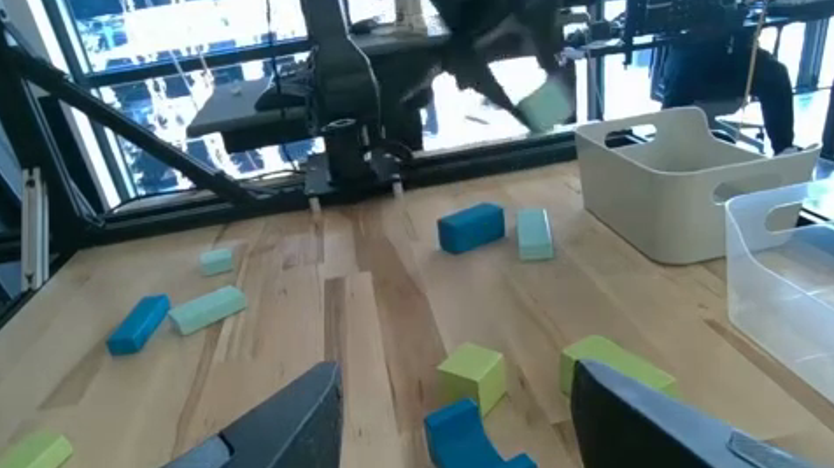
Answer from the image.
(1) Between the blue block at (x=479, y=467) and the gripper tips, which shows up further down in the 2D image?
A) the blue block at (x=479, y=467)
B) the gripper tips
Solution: A
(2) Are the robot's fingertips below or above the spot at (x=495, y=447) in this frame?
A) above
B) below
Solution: A
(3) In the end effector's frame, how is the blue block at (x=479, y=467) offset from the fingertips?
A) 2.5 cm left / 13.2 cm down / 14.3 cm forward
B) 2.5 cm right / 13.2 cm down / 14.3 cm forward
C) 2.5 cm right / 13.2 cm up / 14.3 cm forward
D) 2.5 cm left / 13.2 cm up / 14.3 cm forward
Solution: B
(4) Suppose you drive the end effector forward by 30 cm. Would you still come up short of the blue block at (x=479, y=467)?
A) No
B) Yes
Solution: A
